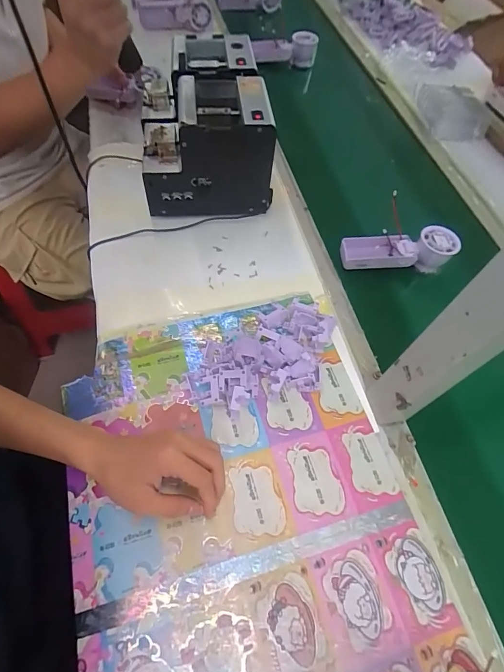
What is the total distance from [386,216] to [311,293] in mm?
602

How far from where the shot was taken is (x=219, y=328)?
48.4cm

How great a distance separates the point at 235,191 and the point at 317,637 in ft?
1.773

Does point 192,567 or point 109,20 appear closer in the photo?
point 192,567

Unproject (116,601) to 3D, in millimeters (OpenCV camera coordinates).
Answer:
(-124, 242, 333)

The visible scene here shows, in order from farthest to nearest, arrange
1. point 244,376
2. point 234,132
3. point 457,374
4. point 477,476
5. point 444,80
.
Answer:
point 444,80, point 477,476, point 234,132, point 244,376, point 457,374

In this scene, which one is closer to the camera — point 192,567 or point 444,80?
point 192,567

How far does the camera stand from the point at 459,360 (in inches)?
11.74

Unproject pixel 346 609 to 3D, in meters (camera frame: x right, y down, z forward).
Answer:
(0.087, 0.253, 0.342)

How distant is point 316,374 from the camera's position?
0.438 meters

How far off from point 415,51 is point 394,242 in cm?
59.4

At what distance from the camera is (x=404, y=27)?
37.41 inches

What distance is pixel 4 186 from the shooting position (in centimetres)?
76.9

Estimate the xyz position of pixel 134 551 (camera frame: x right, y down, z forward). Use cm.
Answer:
(-11.3, 20.8, 35.2)

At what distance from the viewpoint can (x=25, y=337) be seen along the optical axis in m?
1.145

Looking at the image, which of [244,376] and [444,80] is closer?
[244,376]

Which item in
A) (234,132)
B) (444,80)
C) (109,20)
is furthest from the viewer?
(444,80)

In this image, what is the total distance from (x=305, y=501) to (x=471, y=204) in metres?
0.618

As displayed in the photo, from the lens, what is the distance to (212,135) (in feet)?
1.595

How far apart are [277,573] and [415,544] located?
141 millimetres

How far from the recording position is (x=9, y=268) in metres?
0.839

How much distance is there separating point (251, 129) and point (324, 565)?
1.685 feet

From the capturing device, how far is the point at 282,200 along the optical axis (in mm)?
603
